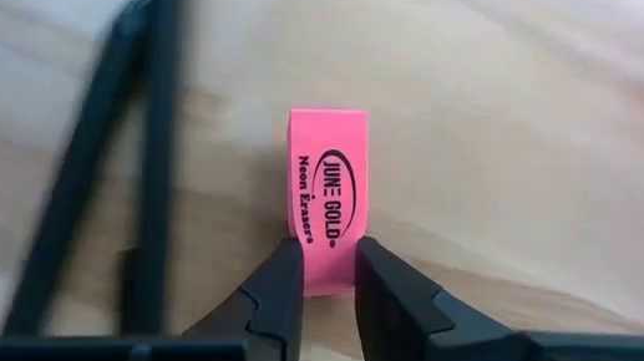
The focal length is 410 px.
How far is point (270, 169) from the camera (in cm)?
11.7
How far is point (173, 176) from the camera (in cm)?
11.4
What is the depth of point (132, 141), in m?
0.11
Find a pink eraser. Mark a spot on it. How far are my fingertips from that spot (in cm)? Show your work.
Where the fingertips would meet: pixel (331, 259), depth ≈ 11.0 cm
Pink eraser: pixel (326, 198), depth ≈ 9.9 cm
Ahead = object depth − fingertip depth = 9.9 − 11.0 = -1.1 cm
Right of the fingertips ≈ -0.2 cm
Down from the fingertips ≈ -1.7 cm
Straight-line distance = √(ahead² + right² + down²) = √((-1.1)² + (-0.2)² + (-1.7)²) = 2.0 cm
